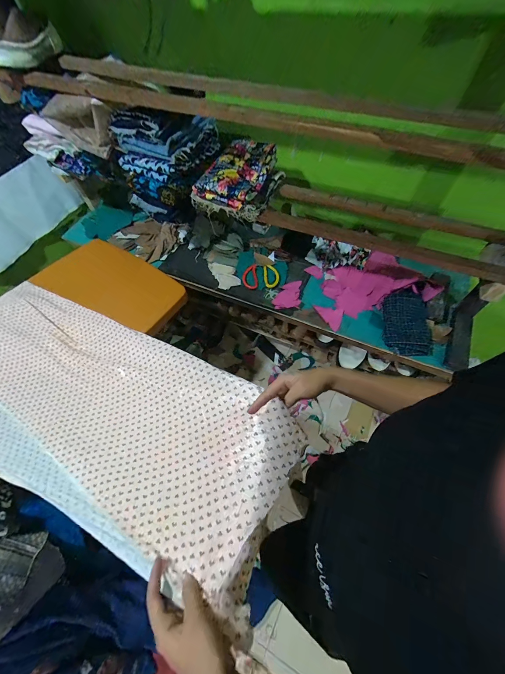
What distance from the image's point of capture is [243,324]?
52.85 inches

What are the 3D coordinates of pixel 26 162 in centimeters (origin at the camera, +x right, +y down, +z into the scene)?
(-86.7, -66.7, 102.9)

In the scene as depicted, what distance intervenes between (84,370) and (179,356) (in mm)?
287

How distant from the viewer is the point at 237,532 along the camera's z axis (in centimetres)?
34.7

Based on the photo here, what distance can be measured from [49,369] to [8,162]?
85.6cm

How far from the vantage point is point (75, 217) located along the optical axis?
1.26 metres

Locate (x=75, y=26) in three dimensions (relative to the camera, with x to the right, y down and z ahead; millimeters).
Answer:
(-552, -969, 836)

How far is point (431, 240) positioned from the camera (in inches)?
39.47

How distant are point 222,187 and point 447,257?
1.980 ft

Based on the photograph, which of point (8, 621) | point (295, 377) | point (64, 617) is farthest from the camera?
point (64, 617)

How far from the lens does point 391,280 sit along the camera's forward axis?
905 mm

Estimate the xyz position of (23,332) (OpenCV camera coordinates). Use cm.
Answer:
(-66.2, -1.3, 77.4)

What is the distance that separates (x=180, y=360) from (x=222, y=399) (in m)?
0.14

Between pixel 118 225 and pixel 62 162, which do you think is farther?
pixel 118 225

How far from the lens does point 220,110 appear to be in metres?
0.63

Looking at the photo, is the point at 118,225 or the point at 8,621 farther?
the point at 118,225

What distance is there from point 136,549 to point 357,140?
0.85 m

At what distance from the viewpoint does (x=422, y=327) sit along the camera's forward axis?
2.775 feet

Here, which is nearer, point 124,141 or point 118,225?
point 124,141

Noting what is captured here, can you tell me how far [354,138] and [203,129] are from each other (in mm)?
487

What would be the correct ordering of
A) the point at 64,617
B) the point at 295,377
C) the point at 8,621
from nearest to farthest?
the point at 295,377 → the point at 8,621 → the point at 64,617

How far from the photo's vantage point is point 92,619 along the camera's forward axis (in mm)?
742

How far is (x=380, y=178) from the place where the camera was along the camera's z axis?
912 mm
